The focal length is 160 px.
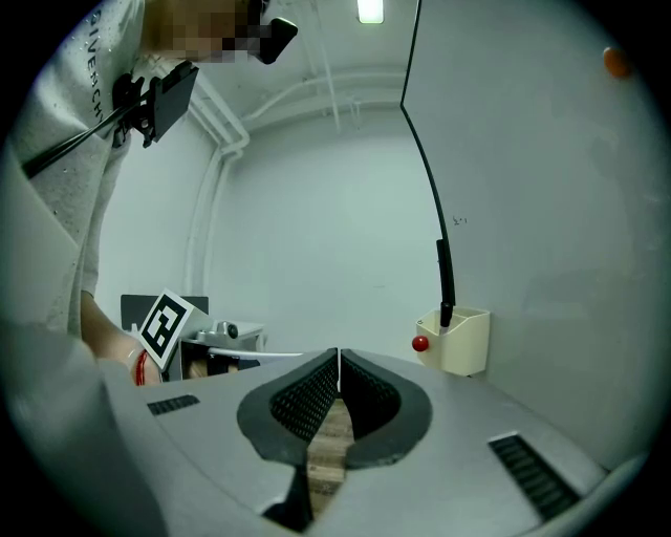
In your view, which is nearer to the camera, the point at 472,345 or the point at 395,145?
the point at 472,345

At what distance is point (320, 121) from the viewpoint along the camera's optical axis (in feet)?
6.430

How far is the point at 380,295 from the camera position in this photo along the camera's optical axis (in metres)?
1.511

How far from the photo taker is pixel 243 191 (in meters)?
1.967

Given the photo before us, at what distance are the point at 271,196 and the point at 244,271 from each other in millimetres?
1004

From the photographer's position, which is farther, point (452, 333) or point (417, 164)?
point (417, 164)

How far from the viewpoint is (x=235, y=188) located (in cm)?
201.0

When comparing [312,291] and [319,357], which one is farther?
[312,291]

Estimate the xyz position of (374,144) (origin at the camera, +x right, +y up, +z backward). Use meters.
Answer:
(0.503, 1.608, -1.749)

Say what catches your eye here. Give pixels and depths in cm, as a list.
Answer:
- marker [446,314]: 20.9 cm
- holder [461,341]: 20.6 cm

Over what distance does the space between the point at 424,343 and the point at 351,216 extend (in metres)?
1.553

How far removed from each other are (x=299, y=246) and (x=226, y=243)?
1092mm

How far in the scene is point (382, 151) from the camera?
1714 millimetres

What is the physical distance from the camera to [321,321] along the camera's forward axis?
5.155 ft

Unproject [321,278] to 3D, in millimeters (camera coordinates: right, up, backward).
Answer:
(-157, -123, -1626)

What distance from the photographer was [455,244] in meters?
0.325

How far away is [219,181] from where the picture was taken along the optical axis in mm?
1819

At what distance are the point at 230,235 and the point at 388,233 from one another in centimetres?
200.8
